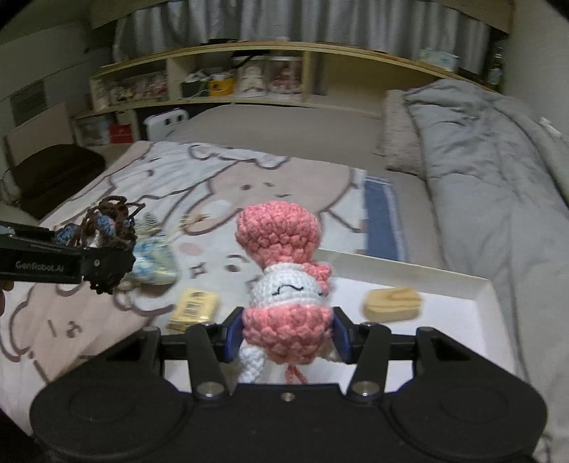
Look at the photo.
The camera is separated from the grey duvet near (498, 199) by 16.8 inches.
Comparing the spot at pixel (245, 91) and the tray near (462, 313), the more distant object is the spot at pixel (245, 91).
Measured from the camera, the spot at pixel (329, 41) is 40.7 inches away.
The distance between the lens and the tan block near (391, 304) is 13.3 inches.
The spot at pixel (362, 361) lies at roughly 2.7 inches from the camera.
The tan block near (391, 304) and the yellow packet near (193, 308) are 10.4 inches apart.
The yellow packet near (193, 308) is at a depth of 12.8 inches.
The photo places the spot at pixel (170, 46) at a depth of 46.4 inches.
